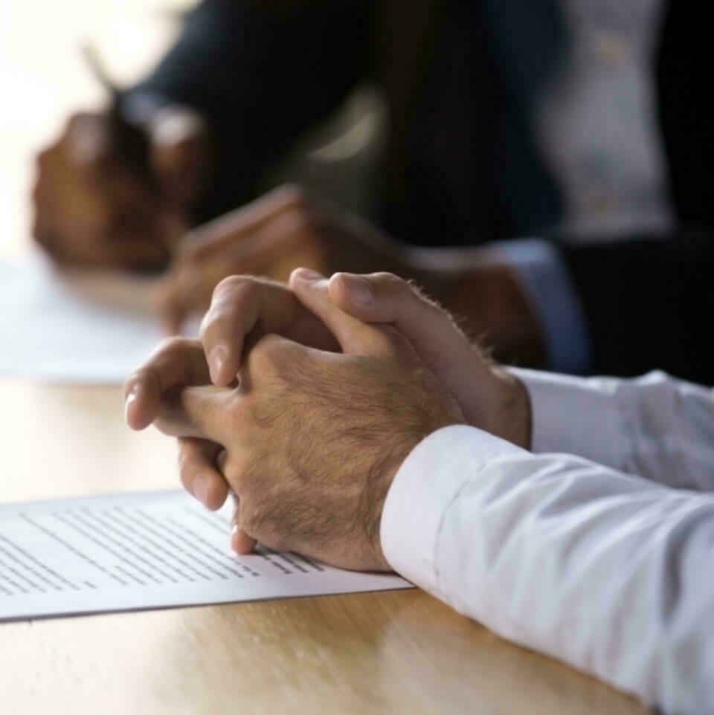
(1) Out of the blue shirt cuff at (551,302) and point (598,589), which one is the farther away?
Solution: the blue shirt cuff at (551,302)
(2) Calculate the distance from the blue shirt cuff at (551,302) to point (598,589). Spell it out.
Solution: forty-eight centimetres
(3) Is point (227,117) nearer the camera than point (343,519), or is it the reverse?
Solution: point (343,519)
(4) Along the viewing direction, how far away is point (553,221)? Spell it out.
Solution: one hundred twenty-eight centimetres
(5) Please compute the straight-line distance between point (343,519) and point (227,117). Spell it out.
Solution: eighty-nine centimetres
